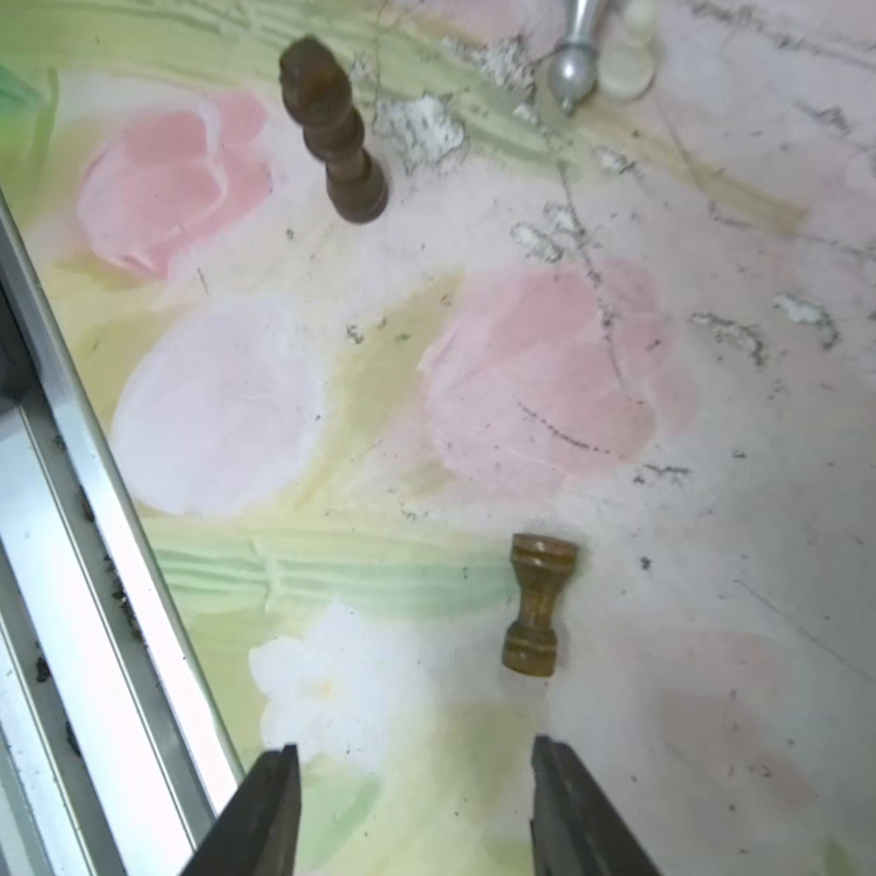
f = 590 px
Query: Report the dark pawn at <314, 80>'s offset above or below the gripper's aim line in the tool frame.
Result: up 0.097 metres
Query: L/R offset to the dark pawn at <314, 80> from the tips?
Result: left 0.021 metres
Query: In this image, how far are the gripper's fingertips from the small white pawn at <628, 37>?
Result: about 0.186 metres
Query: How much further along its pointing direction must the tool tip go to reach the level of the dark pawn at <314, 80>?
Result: about 0.082 metres
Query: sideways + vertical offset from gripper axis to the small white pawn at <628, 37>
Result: right 0.062 metres and up 0.110 metres
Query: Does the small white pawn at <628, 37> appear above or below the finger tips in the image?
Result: above
